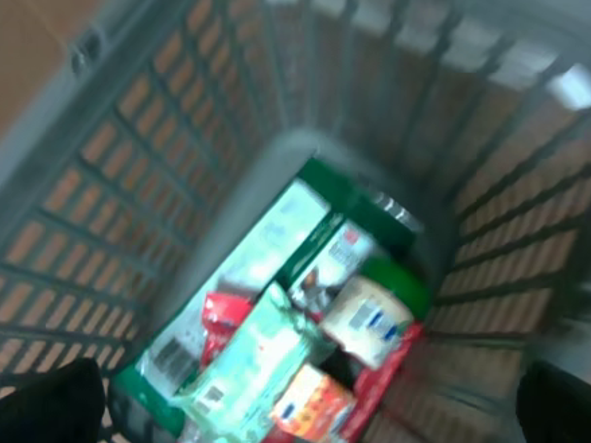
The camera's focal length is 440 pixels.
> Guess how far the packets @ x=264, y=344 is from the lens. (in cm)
37.3
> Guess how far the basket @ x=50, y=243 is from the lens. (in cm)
27.1
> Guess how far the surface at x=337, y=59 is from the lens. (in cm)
35.7
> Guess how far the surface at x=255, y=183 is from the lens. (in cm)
46.7
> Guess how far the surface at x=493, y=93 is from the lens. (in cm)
29.5
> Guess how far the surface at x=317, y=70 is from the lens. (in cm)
38.0
